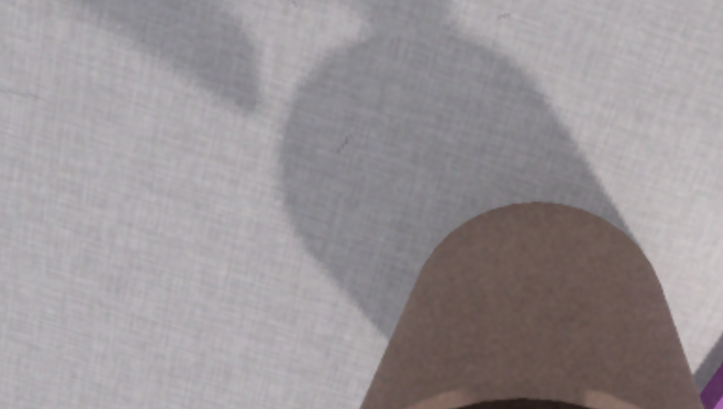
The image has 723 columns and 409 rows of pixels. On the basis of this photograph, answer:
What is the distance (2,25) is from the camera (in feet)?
0.80

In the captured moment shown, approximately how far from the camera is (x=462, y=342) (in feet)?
0.47

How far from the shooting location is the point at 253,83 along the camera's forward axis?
233mm

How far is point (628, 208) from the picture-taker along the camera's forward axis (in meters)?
0.22

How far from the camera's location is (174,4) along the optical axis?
0.23 m
